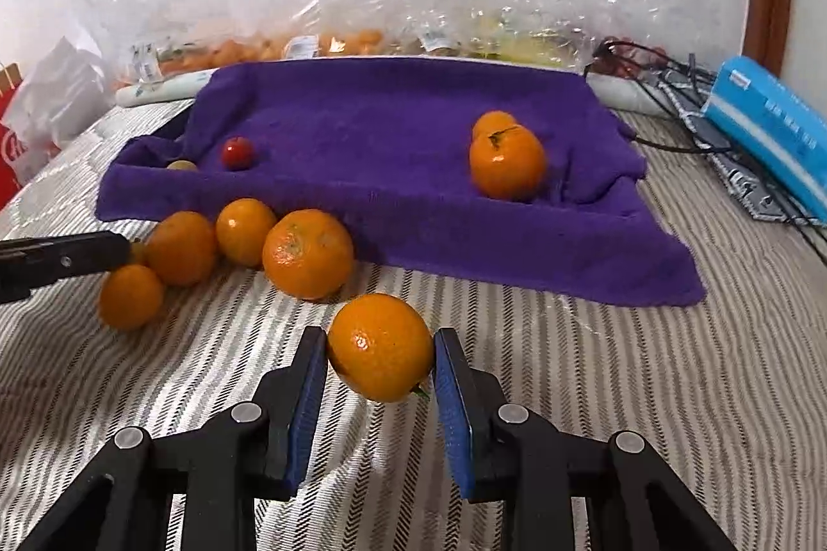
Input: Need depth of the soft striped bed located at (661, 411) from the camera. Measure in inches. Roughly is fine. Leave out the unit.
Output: 5
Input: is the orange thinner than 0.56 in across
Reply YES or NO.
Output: NO
